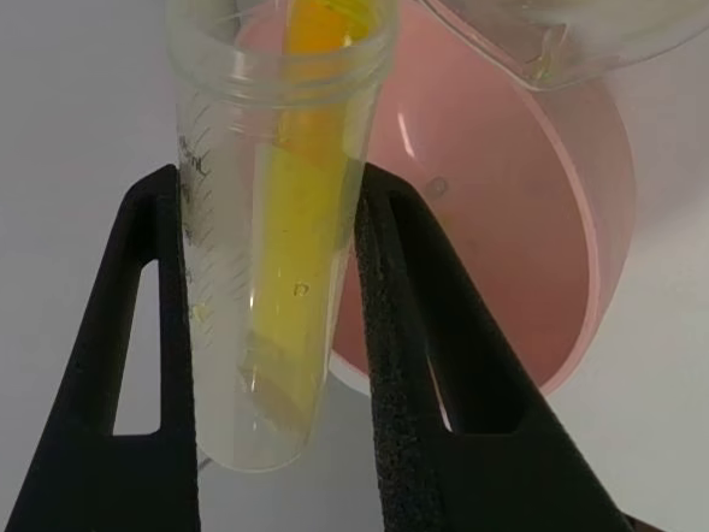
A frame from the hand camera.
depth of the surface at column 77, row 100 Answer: 309 millimeters
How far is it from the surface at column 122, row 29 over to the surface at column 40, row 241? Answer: 97 millimeters
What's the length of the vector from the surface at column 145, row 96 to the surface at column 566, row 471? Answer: 297 millimeters
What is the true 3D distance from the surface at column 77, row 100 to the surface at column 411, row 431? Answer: 271 millimeters
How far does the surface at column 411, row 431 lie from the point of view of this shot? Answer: 82 millimeters
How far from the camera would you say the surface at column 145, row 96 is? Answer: 335 millimeters
